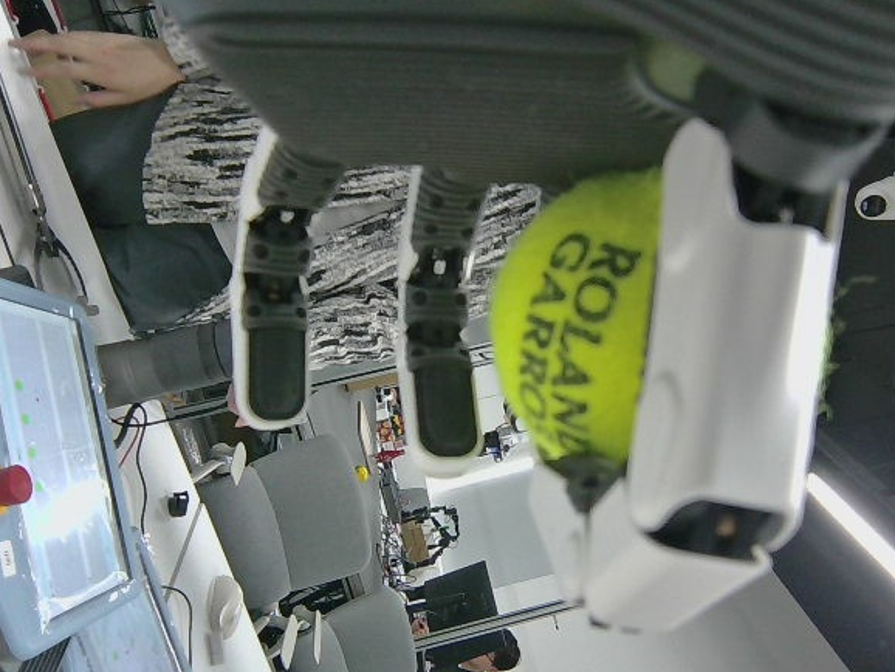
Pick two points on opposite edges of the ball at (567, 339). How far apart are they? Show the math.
Physical size: about 3.8 cm
Opposite edges: (555, 460), (584, 181)
Size in pixels = sqrt((584 - 555)^2 + (460 - 181)^2) = 281 px
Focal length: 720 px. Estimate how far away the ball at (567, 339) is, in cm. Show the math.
Depth = focal length * physical size / size in pixels = 720 * 3.8 / 281 = 9.7 cm
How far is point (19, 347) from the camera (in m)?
0.59
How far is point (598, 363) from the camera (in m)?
0.09
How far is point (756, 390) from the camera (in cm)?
7.0
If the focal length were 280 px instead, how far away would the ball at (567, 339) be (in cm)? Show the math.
Depth = focal length * physical size / size in pixels = 280 * 3.8 / 281 = 3.8 cm
